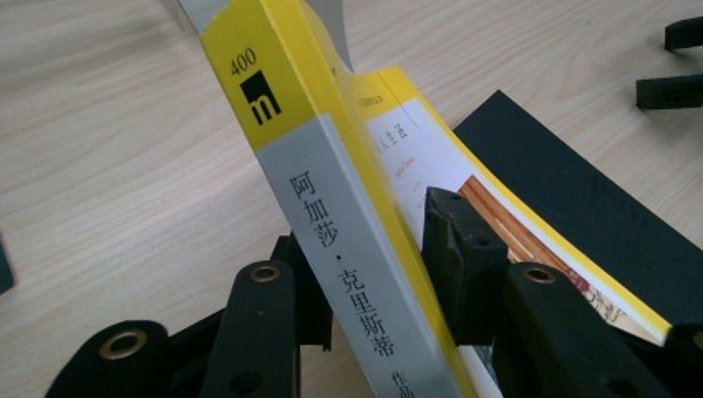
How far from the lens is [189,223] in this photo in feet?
0.669

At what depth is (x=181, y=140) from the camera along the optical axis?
0.225 metres

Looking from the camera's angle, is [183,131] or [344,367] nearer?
[344,367]

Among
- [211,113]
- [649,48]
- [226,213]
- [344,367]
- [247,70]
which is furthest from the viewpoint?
[649,48]

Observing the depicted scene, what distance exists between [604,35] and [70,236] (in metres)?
0.437

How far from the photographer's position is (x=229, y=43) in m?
0.068

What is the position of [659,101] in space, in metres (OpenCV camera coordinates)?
(0.238, -0.075, 0.275)

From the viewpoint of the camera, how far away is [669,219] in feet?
0.808

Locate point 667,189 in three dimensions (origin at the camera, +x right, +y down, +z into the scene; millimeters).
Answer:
(229, -7, 258)

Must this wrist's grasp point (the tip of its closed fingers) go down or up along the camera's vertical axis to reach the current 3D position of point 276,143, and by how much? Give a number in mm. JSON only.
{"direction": "up", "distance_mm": 18}

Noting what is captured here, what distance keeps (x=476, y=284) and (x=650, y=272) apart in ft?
0.632

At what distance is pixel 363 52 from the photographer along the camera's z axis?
0.276 meters

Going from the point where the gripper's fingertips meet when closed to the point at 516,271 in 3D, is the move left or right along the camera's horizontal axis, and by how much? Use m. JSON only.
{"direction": "right", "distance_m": 0.024}

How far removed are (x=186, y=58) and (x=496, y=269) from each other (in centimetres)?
25.7

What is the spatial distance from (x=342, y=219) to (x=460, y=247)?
28 millimetres

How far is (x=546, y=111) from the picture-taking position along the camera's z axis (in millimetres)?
275

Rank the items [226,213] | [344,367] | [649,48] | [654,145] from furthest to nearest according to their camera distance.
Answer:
[649,48]
[654,145]
[226,213]
[344,367]

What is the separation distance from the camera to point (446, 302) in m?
0.083

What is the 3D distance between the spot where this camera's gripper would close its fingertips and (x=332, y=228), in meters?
0.044

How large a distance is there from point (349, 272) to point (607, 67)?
1.133 ft

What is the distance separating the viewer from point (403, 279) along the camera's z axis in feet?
0.236

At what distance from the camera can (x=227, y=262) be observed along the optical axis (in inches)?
7.76

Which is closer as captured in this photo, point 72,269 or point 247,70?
point 247,70

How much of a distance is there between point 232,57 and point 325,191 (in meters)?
0.031

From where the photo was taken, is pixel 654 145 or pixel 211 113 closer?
pixel 211 113

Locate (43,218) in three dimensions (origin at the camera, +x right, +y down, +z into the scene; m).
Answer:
(-0.167, 0.010, 0.195)

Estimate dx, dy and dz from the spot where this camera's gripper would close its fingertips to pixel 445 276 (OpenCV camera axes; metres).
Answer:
(0.013, 0.011, -0.029)
